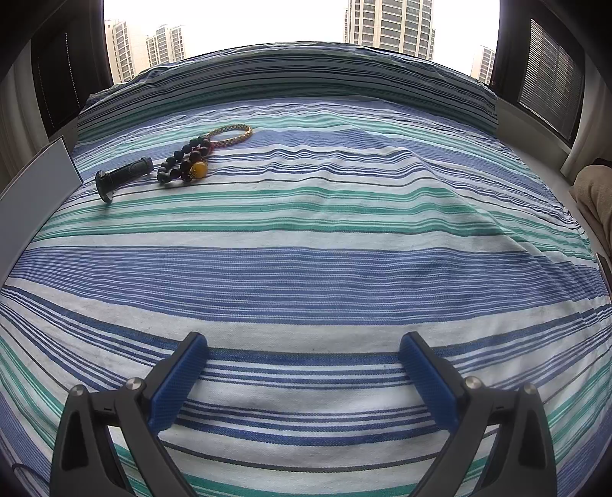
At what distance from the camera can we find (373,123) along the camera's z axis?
11.74 inches

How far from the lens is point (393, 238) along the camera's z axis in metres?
0.15

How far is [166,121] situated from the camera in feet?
1.18

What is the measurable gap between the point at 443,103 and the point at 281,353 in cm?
58.8

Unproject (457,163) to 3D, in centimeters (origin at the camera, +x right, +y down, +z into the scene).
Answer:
(20.0, -12.9, 23.7)

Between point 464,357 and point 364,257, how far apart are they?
0.09m

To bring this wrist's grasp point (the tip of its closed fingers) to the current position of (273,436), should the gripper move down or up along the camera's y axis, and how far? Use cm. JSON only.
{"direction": "down", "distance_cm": 4.0}

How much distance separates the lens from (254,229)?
160 millimetres

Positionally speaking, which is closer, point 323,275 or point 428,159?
point 323,275

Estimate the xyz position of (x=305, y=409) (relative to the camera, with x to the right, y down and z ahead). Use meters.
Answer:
(0.001, 0.066, 0.091)

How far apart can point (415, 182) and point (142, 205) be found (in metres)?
0.26

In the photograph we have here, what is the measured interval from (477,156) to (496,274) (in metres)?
0.25

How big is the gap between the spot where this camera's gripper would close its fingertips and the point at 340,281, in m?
0.03

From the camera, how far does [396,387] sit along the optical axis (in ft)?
0.31

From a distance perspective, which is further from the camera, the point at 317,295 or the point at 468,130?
the point at 468,130

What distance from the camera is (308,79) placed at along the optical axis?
38.2cm

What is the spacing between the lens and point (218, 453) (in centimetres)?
7.5

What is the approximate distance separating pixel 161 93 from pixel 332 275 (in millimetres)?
600

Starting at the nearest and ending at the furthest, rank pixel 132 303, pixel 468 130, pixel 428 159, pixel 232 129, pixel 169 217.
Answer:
pixel 132 303 → pixel 169 217 → pixel 428 159 → pixel 232 129 → pixel 468 130

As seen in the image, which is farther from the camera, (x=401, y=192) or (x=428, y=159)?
(x=428, y=159)

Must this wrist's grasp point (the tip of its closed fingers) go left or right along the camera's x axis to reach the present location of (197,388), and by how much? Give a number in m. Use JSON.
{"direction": "left", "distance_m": 0.053}

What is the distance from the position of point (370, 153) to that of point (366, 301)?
181 millimetres

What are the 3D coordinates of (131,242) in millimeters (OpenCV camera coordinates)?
(-142, -17, 155)

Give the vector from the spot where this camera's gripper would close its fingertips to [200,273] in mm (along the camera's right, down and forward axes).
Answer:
(-65, -30, 8)

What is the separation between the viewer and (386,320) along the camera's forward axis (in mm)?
118

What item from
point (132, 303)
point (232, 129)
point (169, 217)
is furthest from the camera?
point (232, 129)

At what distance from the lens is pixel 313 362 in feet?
0.34
